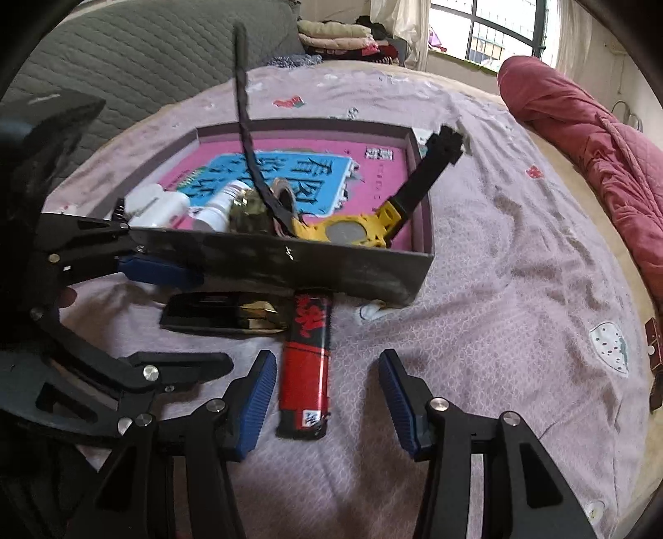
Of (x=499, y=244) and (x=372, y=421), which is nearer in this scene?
(x=372, y=421)

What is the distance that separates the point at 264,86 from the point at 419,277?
2.372 feet

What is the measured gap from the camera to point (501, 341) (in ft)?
0.40

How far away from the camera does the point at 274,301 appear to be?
0.465ft

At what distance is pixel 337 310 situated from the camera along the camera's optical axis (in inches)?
5.42

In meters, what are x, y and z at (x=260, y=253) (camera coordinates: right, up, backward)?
(-0.036, 0.019, -0.129)

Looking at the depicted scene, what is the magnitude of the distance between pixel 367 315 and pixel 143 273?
5.43 inches

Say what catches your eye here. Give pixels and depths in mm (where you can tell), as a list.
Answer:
- yellow watch (348, 232): 142 mm
- pale purple patterned sheet (497, 315): 134 mm
- shallow grey tray (290, 261): 131 mm
- red quilted blanket (589, 120)

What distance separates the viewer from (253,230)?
0.437 feet

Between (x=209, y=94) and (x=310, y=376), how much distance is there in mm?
791

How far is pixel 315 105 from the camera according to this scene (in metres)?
0.40

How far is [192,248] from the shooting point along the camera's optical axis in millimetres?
137

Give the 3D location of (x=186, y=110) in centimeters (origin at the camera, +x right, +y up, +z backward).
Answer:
(-35.5, 44.8, -44.0)

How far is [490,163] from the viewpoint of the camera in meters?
0.26

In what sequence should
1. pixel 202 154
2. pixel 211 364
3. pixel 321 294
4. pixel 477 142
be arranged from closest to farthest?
pixel 211 364
pixel 321 294
pixel 202 154
pixel 477 142

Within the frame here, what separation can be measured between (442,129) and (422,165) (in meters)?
0.03

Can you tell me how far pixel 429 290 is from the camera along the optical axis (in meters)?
0.14

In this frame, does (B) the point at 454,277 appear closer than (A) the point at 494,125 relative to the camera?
Yes
